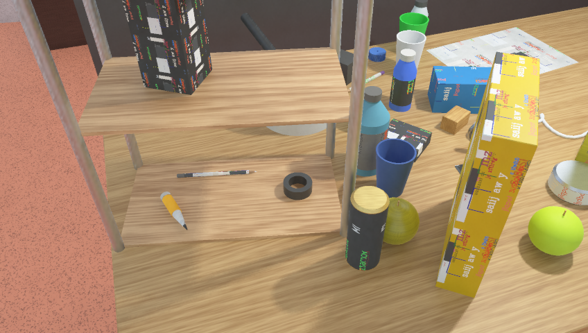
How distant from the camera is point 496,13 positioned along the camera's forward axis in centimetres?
153.3

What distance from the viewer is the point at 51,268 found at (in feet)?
5.691

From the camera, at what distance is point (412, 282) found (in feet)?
2.362

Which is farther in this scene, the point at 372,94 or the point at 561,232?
the point at 372,94

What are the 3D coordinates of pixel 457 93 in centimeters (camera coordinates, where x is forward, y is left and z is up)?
(100.0, -33.7, 15.0)

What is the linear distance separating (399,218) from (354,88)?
232 millimetres

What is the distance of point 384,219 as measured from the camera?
26.30 inches

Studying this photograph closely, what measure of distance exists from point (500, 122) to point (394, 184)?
299 mm

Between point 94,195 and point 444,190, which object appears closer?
point 94,195

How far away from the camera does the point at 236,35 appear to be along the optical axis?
129.5 centimetres

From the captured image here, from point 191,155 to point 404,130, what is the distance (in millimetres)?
416

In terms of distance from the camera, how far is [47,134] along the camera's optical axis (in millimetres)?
2319

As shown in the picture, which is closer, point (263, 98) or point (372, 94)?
point (263, 98)

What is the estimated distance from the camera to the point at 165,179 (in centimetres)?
88.3

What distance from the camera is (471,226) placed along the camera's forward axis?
614mm

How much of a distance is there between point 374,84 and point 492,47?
36.4 centimetres

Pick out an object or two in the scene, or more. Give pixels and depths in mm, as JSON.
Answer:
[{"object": "bottle", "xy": [403, 82], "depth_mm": 991}, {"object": "gear", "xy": [376, 54], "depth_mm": 1188}, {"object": "can", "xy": [366, 227], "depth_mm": 666}, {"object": "pencil", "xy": [214, 173], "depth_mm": 884}]

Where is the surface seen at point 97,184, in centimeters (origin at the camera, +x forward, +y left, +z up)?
(67.4, 27.2, -2.5)
